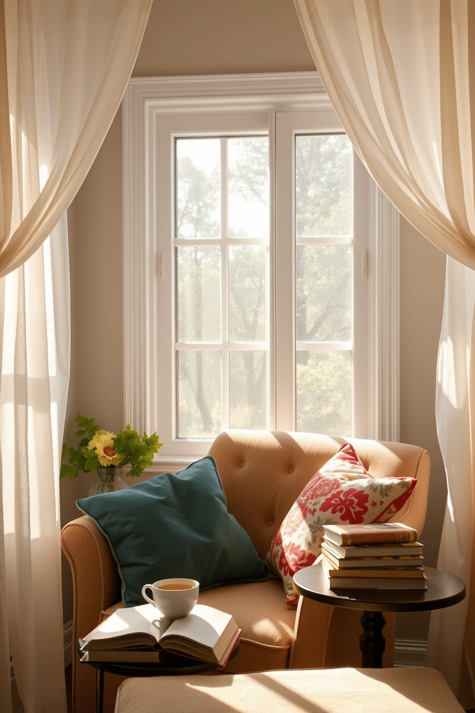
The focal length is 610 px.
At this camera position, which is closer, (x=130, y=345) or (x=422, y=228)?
(x=422, y=228)

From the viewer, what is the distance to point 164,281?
8.98 ft

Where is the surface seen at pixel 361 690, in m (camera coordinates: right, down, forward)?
(0.25, 0.68, 1.25)

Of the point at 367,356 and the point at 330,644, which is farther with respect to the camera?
the point at 367,356

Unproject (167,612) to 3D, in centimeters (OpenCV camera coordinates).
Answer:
(-15, 56, 135)

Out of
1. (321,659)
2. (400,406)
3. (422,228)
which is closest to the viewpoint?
(321,659)

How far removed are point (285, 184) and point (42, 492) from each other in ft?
5.20

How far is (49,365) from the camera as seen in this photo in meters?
2.15

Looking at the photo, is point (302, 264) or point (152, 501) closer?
point (152, 501)

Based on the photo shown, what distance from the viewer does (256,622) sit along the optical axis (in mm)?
1718

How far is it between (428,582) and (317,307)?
1.32 metres

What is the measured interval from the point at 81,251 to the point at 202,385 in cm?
81

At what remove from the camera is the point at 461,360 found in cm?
203

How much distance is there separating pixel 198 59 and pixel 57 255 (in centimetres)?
111

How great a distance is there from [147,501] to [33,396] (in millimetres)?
528

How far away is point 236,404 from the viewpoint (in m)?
2.72

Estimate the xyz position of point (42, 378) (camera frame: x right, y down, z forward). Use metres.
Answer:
(-0.66, 0.07, 2.08)

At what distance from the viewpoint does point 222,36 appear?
262 cm

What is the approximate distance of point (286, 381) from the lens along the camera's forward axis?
2629 millimetres

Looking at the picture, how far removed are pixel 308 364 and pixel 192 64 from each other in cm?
139

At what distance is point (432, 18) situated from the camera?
76.4 inches

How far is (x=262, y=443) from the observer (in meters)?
2.34

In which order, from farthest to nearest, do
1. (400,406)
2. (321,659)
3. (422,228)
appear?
(400,406)
(422,228)
(321,659)
